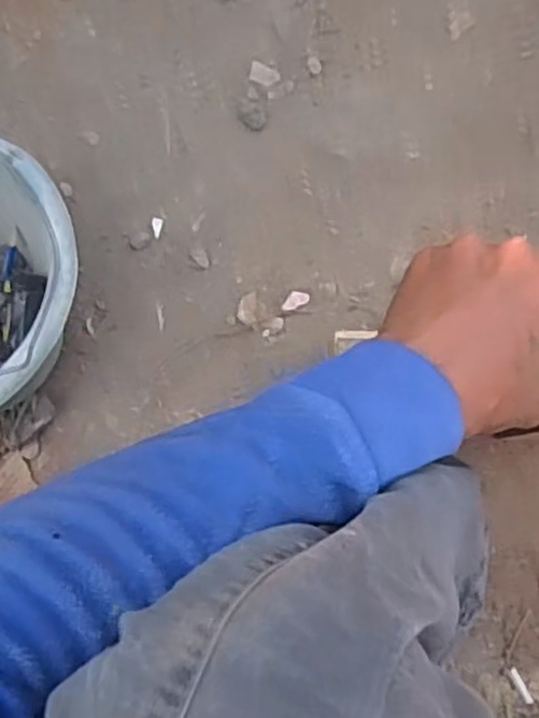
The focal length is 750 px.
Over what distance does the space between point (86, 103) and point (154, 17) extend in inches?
4.23

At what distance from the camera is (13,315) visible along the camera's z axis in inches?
25.24

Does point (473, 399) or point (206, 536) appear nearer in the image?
point (206, 536)

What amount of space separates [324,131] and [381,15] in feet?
0.40

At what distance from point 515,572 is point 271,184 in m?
0.41

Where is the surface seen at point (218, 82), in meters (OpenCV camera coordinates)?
(-0.050, -0.265, 0.728)

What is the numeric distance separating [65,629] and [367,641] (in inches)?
3.69

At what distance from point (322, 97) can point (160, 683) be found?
0.64m

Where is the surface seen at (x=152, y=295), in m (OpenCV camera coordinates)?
(-0.113, -0.061, 0.712)

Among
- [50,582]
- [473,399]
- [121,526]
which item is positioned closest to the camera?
[50,582]

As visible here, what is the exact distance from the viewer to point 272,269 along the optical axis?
708 mm

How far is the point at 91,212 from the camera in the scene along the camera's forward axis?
721 mm

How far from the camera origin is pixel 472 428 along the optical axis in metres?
0.36

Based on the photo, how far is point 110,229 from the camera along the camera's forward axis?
71.9 cm

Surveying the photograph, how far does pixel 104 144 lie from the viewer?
0.73 metres

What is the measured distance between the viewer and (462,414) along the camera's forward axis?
35.7 centimetres

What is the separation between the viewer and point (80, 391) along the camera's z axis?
2.296 ft

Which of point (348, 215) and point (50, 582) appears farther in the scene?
point (348, 215)

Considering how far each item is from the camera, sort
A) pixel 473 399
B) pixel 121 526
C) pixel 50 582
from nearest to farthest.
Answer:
pixel 50 582
pixel 121 526
pixel 473 399

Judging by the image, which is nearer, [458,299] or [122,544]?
[122,544]

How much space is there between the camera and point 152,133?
727 mm

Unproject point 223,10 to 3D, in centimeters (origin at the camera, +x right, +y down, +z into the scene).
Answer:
(-4.6, -33.5, 73.3)

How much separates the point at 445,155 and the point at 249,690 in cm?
62.5
